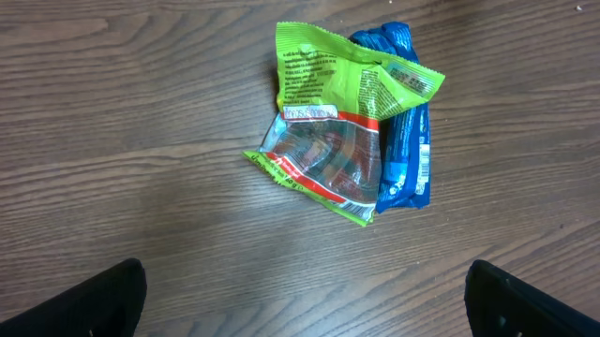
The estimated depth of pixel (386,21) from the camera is 31.9 cm.
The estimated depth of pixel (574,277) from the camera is 35.0 cm.
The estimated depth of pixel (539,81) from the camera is 35.1 cm.
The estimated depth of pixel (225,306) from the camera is 28.0 cm.
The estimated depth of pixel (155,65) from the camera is 27.6 cm.
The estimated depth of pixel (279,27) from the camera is 23.3 cm.
